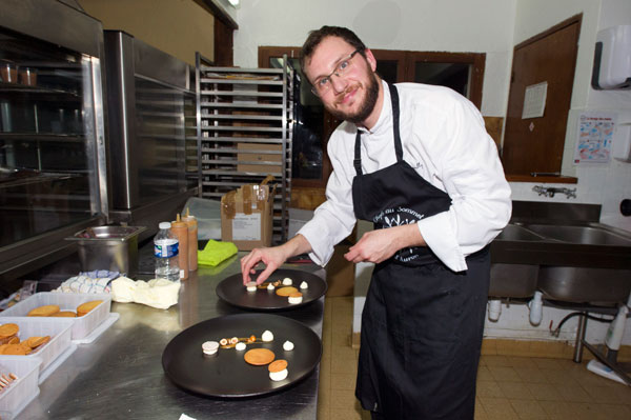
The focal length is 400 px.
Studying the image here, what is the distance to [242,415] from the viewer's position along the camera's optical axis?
0.84 meters

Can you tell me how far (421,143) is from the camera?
4.25 ft

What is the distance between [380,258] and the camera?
1.21m

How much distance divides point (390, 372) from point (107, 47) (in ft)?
6.08

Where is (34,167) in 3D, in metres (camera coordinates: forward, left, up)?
(1.58, 1.11, 0.17)

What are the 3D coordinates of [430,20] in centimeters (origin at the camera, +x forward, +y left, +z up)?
(356, -102, 168)

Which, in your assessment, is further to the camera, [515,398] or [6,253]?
[515,398]

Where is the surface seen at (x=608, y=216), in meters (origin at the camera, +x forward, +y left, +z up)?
(2.71, -1.98, -0.04)

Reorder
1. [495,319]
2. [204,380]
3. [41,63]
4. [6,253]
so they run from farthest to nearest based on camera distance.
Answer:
1. [495,319]
2. [41,63]
3. [6,253]
4. [204,380]

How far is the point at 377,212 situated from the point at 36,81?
51.7 inches

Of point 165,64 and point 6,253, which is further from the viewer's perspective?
point 165,64

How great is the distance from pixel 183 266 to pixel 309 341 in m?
0.74

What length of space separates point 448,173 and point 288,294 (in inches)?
26.2

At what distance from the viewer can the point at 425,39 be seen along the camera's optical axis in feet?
11.8

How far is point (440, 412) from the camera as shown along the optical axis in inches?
55.1

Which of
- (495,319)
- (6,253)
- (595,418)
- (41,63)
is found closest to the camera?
(6,253)

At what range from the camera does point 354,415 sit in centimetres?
232

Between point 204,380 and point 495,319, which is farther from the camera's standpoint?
point 495,319

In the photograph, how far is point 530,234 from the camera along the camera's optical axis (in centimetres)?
262

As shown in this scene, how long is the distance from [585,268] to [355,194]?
1.68 meters

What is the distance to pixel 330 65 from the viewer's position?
1.29 metres

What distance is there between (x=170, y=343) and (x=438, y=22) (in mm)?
3540

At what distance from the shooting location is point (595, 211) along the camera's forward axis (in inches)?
106
